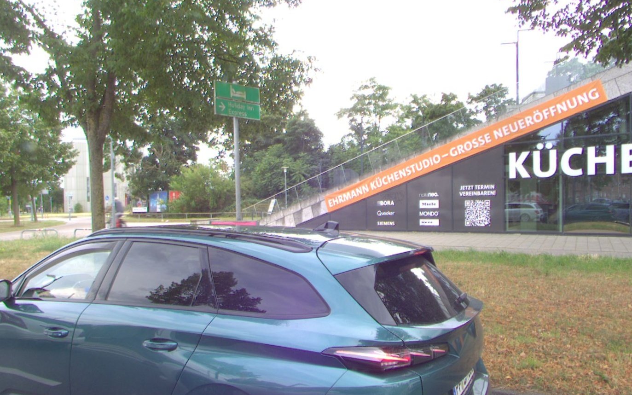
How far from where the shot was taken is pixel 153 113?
11.2 metres

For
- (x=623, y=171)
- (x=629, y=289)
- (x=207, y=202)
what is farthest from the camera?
(x=207, y=202)

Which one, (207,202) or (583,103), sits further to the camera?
(207,202)

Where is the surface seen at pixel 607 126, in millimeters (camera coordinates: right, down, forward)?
(15688, -3671, 24681)

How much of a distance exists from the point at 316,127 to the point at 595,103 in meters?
40.2

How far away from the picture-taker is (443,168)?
18854mm

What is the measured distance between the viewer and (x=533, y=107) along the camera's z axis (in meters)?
16.9

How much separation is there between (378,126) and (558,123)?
3889cm

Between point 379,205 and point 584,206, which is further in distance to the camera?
point 379,205

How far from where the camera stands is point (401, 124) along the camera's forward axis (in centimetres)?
5464

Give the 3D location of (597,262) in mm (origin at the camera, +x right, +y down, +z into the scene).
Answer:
(6026, 1343, 9715)

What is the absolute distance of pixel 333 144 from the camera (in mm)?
54437

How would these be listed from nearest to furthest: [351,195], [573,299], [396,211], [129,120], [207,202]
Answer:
[573,299] → [129,120] → [396,211] → [351,195] → [207,202]

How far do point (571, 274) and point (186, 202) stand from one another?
47960mm

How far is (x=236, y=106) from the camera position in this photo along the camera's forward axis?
5840 millimetres

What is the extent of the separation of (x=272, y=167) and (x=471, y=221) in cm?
3646

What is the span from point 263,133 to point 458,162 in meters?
11.6

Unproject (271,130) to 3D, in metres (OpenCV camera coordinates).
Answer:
(-0.89, -1.27, 9.05)

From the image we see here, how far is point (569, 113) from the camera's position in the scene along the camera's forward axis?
641 inches

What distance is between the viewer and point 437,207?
18993mm

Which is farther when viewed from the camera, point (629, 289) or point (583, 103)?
point (583, 103)

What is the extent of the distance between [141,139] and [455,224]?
1349 cm

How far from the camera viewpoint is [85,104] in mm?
8354
